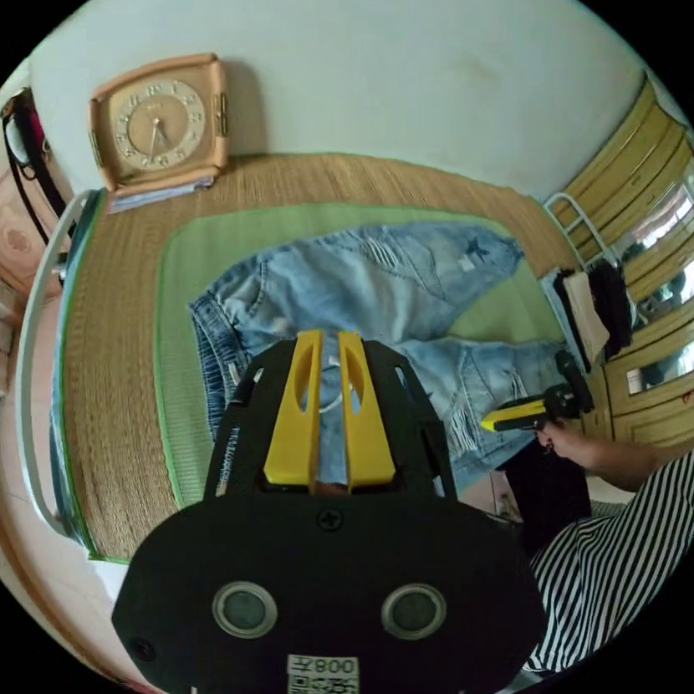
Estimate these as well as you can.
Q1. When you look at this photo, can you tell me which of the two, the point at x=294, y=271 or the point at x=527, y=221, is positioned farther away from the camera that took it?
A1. The point at x=527, y=221 is deeper.

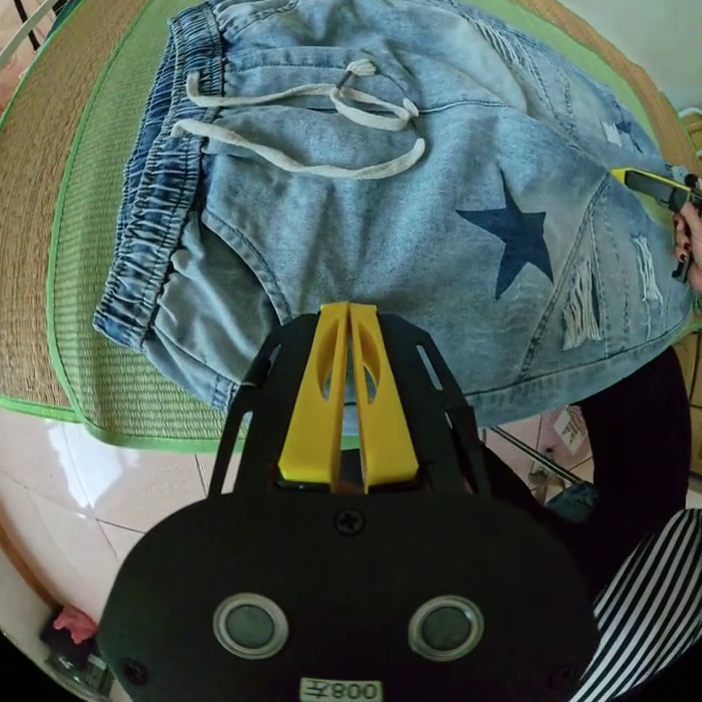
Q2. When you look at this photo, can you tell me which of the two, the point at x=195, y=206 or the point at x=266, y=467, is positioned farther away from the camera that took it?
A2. The point at x=195, y=206 is deeper.

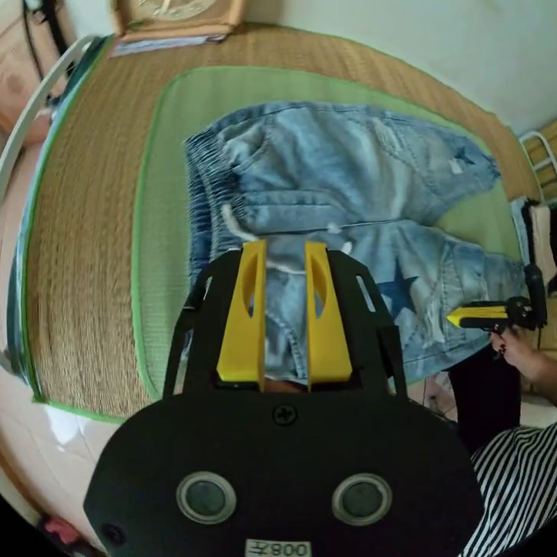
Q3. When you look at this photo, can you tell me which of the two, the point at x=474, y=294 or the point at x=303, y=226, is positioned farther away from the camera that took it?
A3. The point at x=474, y=294 is deeper.

